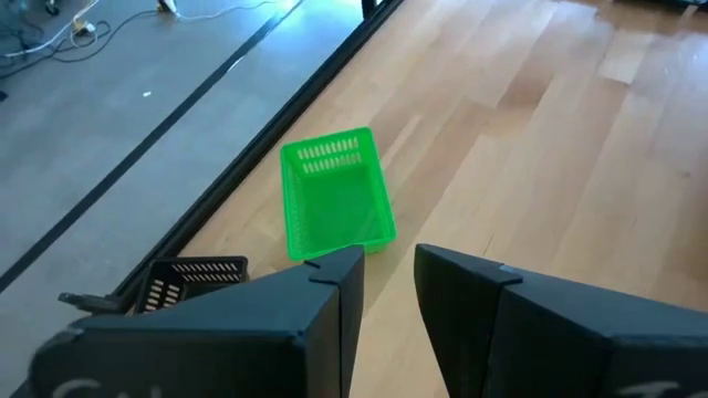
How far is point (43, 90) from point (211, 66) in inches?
39.50

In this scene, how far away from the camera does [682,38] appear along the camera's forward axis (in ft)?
1.644

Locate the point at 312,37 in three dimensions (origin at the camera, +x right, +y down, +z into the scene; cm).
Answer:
(-24.5, -91.1, 196.8)

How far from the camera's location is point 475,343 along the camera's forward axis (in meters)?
0.067

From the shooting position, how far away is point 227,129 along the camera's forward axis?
66.58 inches

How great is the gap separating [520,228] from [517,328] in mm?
375

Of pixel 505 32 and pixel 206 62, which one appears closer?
pixel 505 32

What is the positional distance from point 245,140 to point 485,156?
1.378 meters

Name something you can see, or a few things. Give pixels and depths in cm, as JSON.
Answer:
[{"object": "loose green basket", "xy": [332, 198], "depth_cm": 44.6}, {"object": "black perforated basket", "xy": [194, 282], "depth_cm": 40.1}]

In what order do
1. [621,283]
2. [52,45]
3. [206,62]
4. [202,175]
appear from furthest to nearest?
1. [52,45]
2. [206,62]
3. [202,175]
4. [621,283]

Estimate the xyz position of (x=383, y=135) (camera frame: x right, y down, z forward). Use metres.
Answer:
(0.036, -0.091, 0.490)

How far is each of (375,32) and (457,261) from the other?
59.7 centimetres

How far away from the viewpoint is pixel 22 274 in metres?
1.413

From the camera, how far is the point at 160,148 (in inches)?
66.06

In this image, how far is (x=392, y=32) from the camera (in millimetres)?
594

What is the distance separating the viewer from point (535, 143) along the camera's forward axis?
45.1cm

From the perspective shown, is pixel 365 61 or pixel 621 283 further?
pixel 365 61

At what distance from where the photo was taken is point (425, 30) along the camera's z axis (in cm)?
58.6
